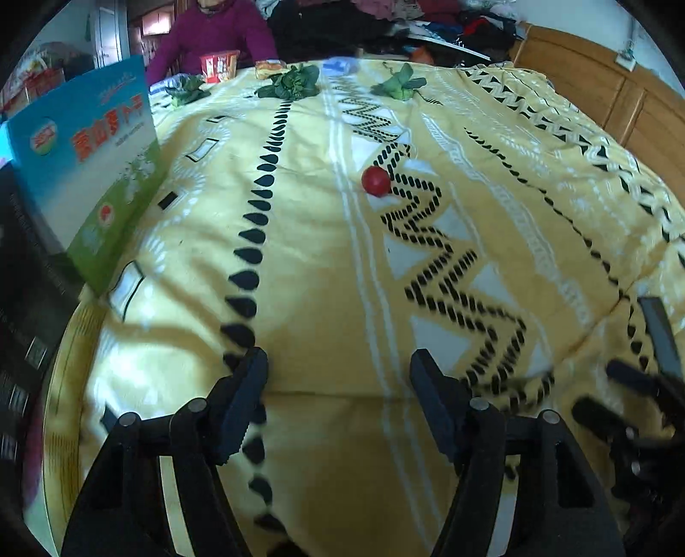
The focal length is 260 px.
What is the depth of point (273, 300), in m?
0.14
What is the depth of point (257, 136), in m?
0.25
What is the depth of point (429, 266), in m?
0.17
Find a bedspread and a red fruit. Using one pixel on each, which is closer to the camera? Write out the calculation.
Bedspread: at (308, 265), depth ≈ 15.8 cm
Red fruit: at (376, 181), depth ≈ 22.0 cm
Compare the depths: 15.8 < 22.0
Closer: bedspread
